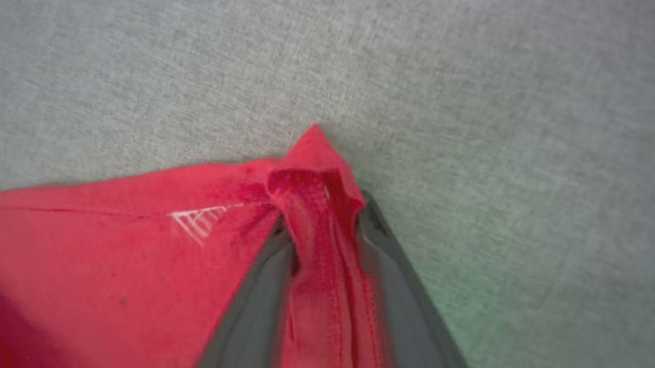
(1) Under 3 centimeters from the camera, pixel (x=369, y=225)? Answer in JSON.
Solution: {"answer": false}
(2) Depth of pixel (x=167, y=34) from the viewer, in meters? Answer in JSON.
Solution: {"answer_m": 0.082}
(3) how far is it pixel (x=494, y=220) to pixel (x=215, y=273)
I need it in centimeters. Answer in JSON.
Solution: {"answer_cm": 10.0}
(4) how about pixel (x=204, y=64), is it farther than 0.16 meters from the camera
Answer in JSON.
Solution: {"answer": false}
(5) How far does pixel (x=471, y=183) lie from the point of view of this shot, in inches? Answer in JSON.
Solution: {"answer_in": 3.2}
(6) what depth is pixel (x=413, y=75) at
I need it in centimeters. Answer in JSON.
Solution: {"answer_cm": 7.9}
